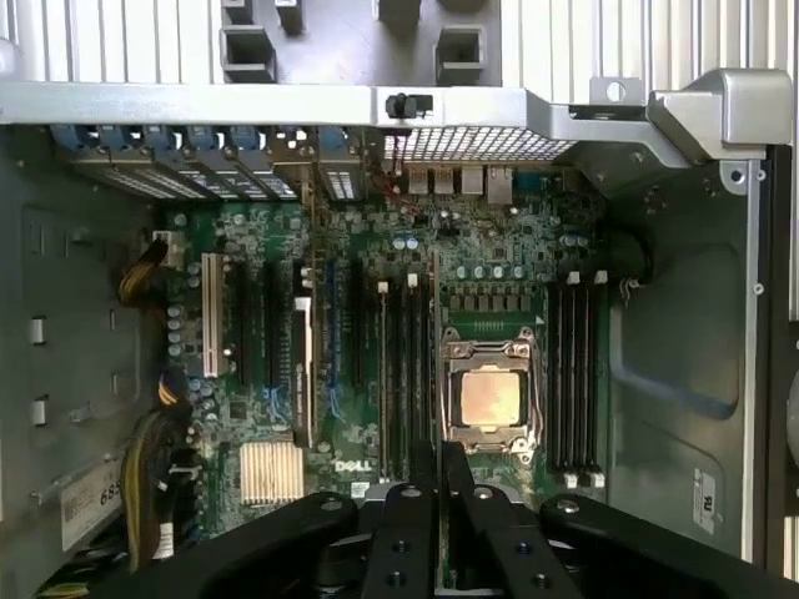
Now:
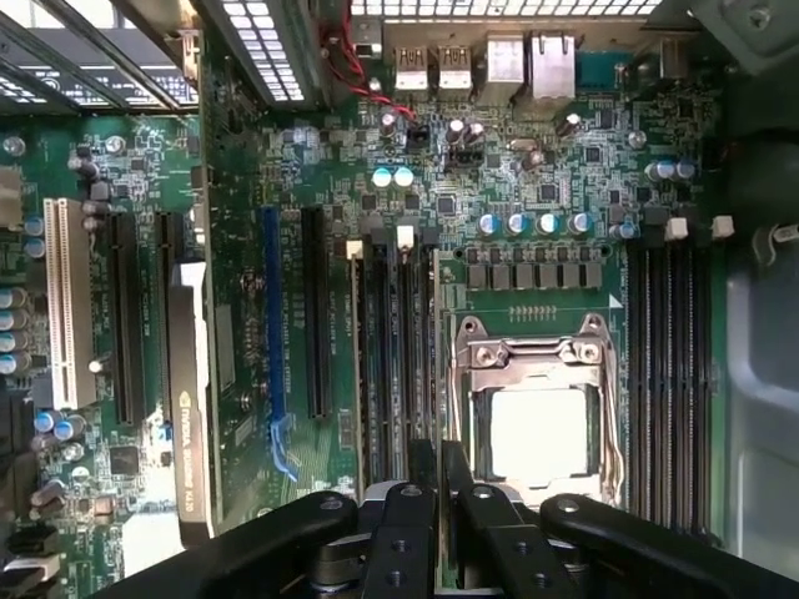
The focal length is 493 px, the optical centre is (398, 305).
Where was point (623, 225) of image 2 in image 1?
[545, 273]
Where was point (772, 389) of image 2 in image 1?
[632, 377]
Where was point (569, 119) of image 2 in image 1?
[512, 210]
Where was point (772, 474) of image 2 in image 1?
[627, 425]
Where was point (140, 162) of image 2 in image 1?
[253, 230]
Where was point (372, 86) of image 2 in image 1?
[394, 190]
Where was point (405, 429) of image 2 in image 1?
[409, 396]
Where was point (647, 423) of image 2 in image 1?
[558, 395]
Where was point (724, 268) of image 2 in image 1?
[607, 300]
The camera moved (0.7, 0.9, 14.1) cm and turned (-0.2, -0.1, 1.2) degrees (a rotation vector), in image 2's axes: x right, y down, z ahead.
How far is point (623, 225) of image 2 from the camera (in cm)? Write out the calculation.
Same point in image 1: (545, 273)
Lens distortion: small
With the camera's turn undone = (545, 273) rotated by (0.2, 0.1, -1.2) degrees = (545, 268)
Disparity in x = 545 - 623 = -78 px
Pixels from centre = 545 - 398 = 147 px
Depth = (focal length * move right - pixels from centre * move ahead) / disparity = (493 * 0.7 - 147 * 14.1) / (-78) = (345.1 - 2072.7) / (-78) = -1727.6 / (-78) = 22.1 cm
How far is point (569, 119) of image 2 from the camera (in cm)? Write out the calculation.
Same point in image 1: (512, 210)
Lens distortion: small
With the camera's turn undone = (512, 210) rotated by (0.2, 0.1, -1.2) degrees = (511, 206)
Disparity in y = 206 - 119 = 87 px
Pixels from centre = 206 - 305 = -99 px
Depth = (focal length * move down - pixels from centre * move ahead) / disparity = (493 * 0.9 - (-99) * 14.1) / 87 = (443.7 - (-1395.9)) / 87 = 1839.6 / 87 = 21.1 cm
